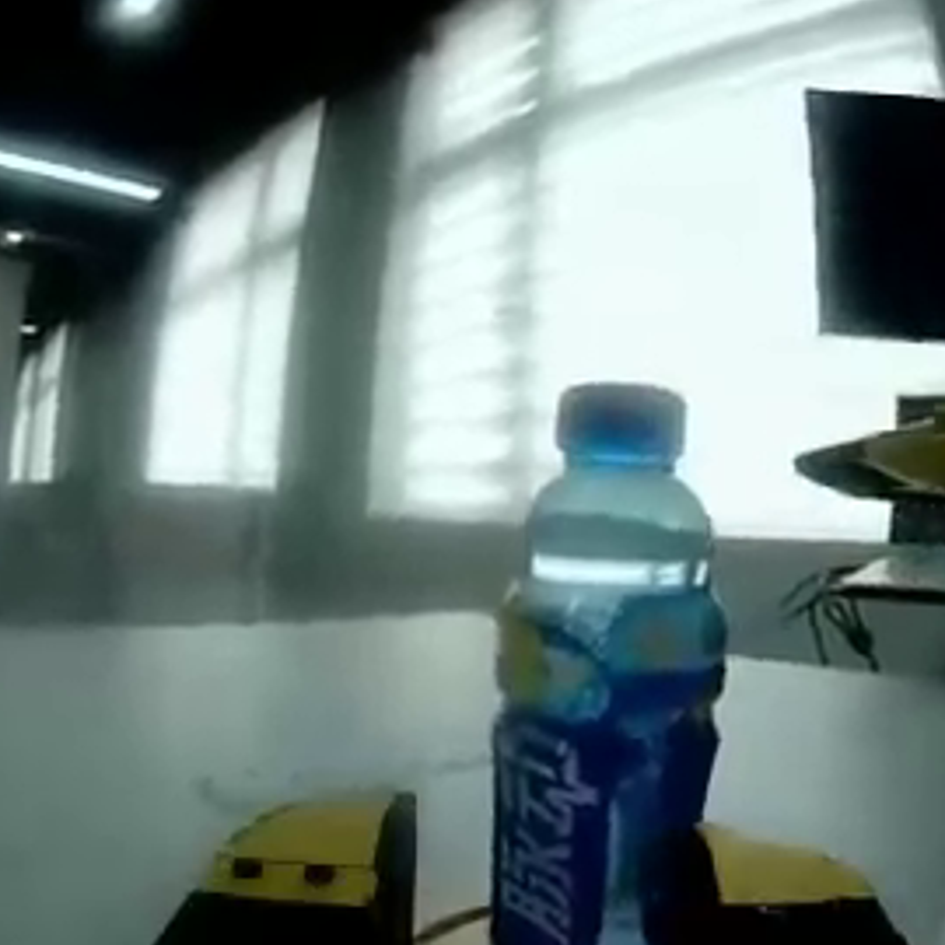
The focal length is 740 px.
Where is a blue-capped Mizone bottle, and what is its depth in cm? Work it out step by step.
Position in the image: (607, 628)
Edge pixels: (506, 706), (713, 713)
Size in pixels = √((713 − 506)² + (713 − 706)²) = 207 px
Physical size ≈ 6.0 cm
Depth = focal length × physical size / size in pixels = 740 × 6.0 / 207 = 21.4 cm
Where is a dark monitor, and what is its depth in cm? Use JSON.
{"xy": [943, 197], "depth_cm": 87.9}
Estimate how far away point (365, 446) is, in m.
2.459
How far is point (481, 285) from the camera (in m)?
2.136
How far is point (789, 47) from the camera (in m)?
1.492
